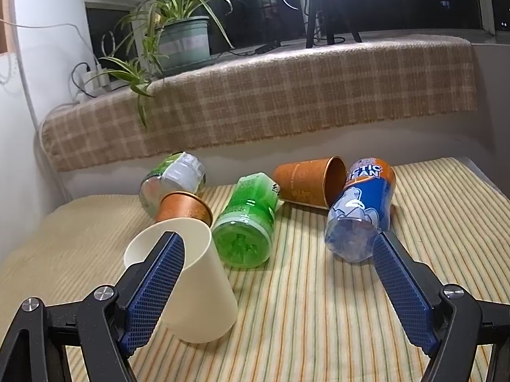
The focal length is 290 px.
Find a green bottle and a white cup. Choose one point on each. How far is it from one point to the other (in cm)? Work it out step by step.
Green bottle: pixel (244, 227), depth ≈ 26.9 cm
White cup: pixel (200, 310), depth ≈ 18.7 cm
Gap across the image ≈ 5.4 cm
Depth gap = 26.9 − 18.7 = 8.2 cm
Distance = √(gap across the image² + depth gap²) = √(5.4² + 8.2²) = 9.8 cm
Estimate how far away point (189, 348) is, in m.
0.200
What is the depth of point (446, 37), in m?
0.433
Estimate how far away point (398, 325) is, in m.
0.190
